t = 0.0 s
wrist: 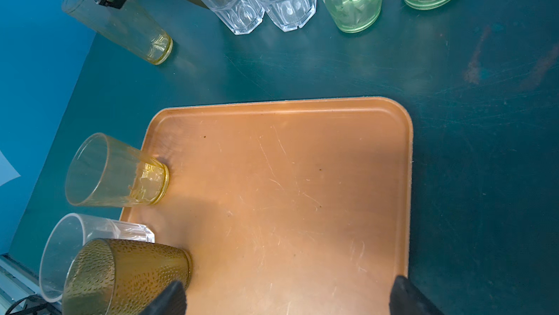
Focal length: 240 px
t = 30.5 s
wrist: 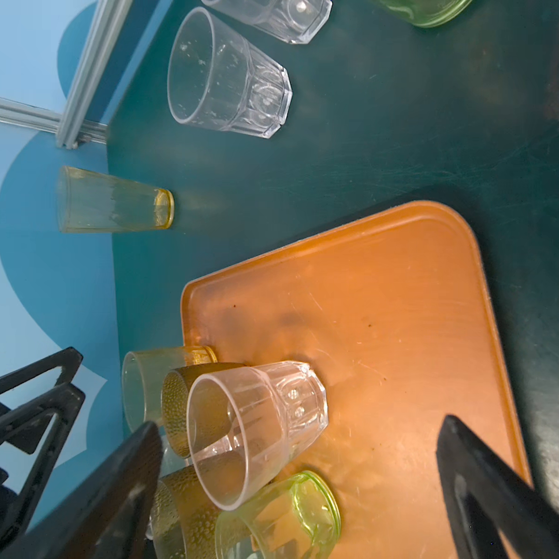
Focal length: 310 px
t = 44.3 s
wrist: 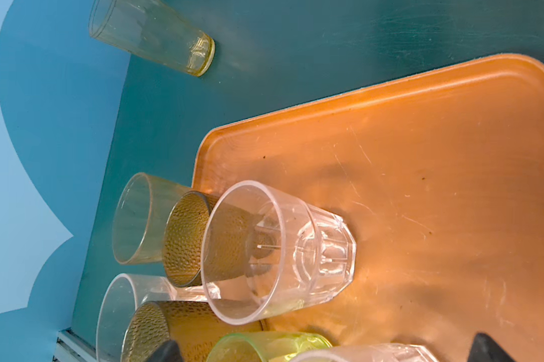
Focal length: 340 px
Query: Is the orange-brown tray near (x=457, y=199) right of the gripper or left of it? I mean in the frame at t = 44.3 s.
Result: right
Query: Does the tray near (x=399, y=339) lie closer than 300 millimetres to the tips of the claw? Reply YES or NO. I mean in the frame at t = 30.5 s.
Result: YES
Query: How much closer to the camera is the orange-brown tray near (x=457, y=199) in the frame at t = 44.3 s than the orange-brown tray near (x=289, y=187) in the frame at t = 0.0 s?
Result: 36 millimetres
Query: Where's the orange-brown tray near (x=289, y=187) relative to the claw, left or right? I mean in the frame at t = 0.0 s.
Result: right
